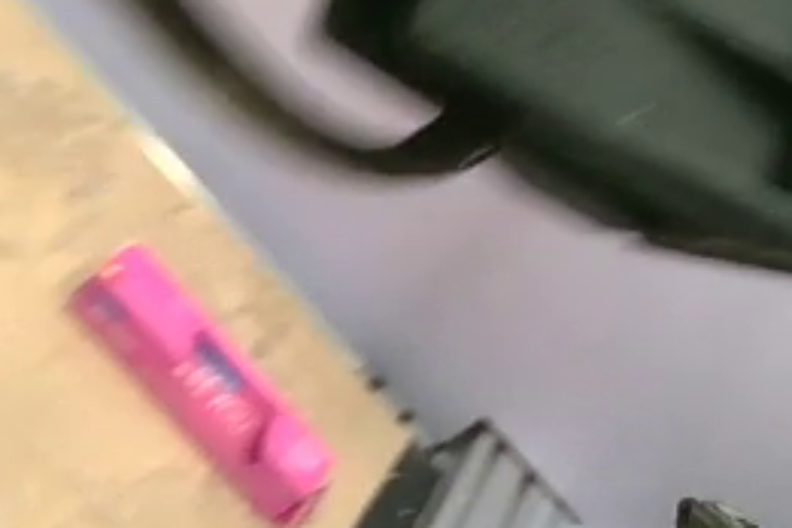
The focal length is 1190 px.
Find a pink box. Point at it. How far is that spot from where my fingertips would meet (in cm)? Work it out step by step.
Where the fingertips would meet: pixel (327, 524), depth ≈ 14.8 cm
Pink box: pixel (135, 304), depth ≈ 60.1 cm
Forward = object depth - fingertip depth = 60.1 - 14.8 = 45.3 cm
Right of the fingertips ≈ -12.2 cm
Down from the fingertips ≈ -3.6 cm
Distance = sqrt(forward^2 + right^2 + down^2) = sqrt(45.3^2 + (-12.2)^2 + (-3.6)^2) = 47.1 cm
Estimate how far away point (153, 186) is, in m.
0.709
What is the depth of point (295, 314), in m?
0.737
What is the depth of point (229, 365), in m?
0.627
